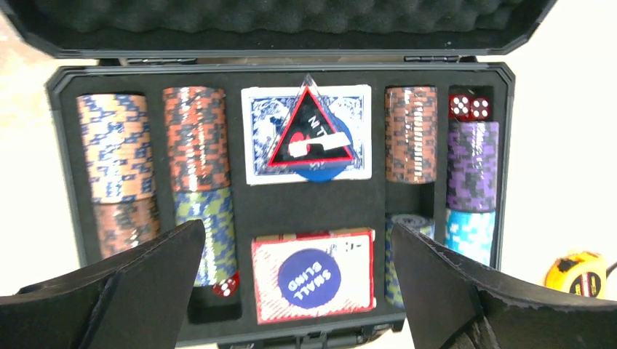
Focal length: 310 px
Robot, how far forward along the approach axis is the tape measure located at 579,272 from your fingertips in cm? 6.4 cm
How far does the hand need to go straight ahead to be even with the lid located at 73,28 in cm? 11.6 cm
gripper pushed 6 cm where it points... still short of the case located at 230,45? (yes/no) yes
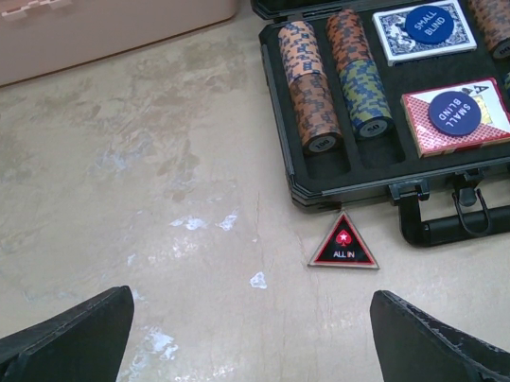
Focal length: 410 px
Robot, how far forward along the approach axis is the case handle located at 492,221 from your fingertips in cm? 18.3 cm
